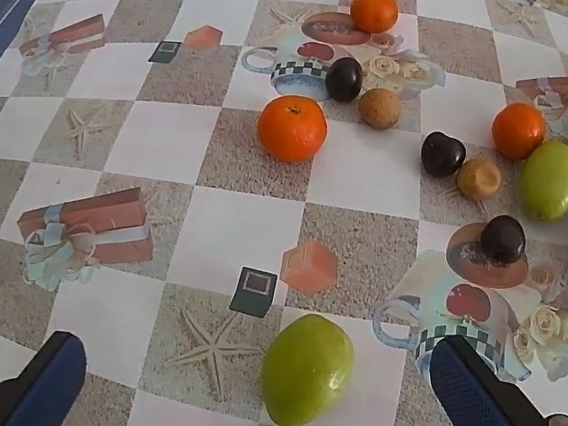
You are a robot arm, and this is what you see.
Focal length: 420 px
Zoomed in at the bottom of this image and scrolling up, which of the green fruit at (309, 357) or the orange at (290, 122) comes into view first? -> the green fruit
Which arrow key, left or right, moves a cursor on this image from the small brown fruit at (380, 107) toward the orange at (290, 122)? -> left
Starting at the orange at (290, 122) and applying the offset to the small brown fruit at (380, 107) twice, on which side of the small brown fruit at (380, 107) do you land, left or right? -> right
